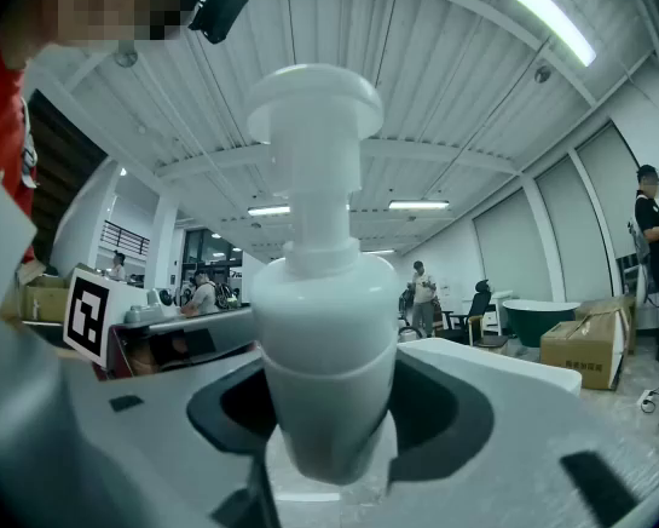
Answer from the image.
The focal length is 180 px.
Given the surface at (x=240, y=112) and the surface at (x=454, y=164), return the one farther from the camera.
The surface at (x=454, y=164).
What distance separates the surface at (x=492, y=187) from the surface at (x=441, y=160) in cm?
Approx. 168cm.
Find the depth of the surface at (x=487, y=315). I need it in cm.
Approx. 266cm.
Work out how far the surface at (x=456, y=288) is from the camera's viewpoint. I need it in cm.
Approx. 415cm.
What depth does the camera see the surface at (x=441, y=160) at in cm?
Approx. 203cm.
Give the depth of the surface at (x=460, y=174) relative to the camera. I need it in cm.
Approx. 256cm.
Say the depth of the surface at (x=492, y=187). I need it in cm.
Approx. 259cm.
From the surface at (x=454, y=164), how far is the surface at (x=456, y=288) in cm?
Approx. 338cm.
